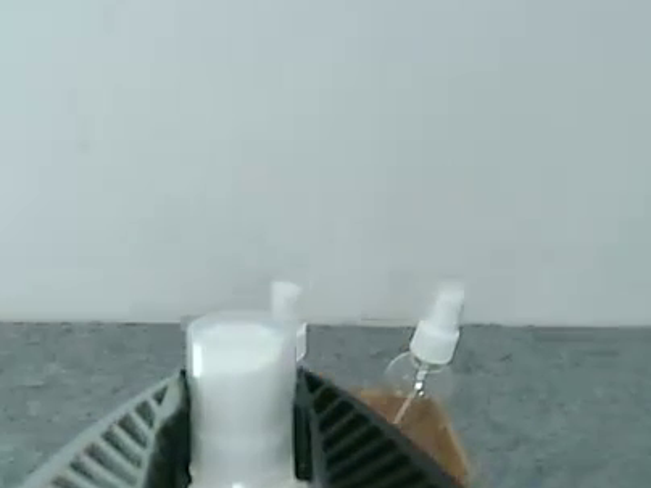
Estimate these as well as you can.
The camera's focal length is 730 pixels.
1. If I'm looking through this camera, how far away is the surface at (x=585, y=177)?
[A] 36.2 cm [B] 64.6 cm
[B] 64.6 cm
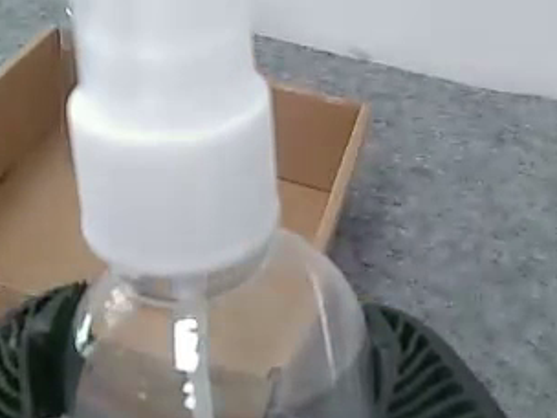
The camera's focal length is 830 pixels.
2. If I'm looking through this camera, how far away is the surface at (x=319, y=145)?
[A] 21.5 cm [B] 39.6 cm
[B] 39.6 cm
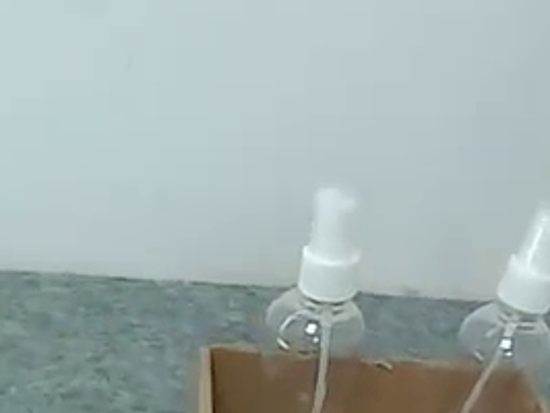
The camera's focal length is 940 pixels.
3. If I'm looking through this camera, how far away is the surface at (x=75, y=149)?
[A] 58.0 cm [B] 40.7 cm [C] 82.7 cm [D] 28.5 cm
[A] 58.0 cm
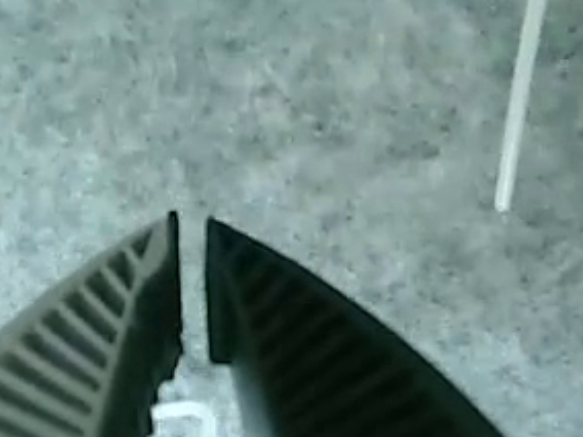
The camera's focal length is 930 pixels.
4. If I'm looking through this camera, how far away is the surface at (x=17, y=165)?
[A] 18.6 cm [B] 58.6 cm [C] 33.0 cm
[A] 18.6 cm
